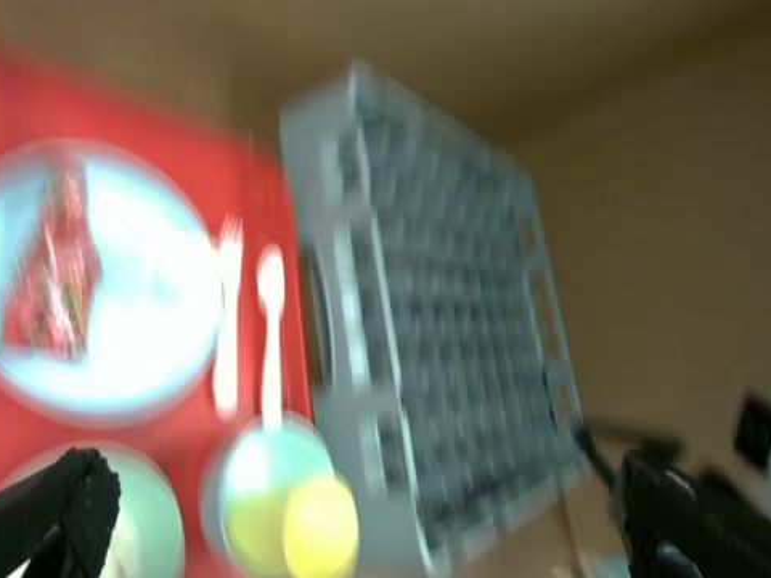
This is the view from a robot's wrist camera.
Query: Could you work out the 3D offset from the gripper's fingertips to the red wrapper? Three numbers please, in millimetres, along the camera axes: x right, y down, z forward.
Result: (-204, -26, 239)
